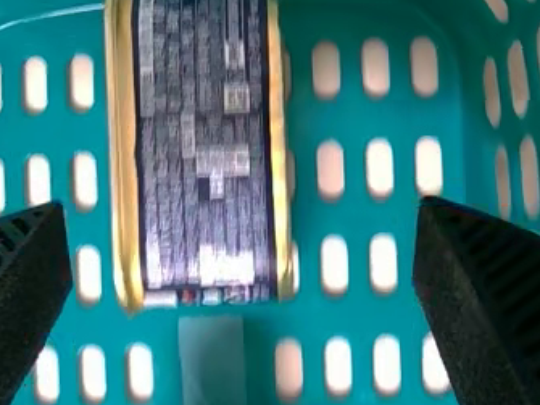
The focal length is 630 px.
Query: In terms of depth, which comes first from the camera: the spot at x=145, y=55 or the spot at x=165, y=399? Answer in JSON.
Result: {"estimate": "spot at x=145, y=55"}
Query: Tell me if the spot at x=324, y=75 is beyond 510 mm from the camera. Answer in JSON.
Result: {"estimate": false}
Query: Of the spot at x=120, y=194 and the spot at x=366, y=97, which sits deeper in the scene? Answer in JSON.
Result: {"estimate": "spot at x=366, y=97"}
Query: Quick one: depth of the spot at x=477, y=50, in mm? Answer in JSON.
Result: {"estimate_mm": 217}
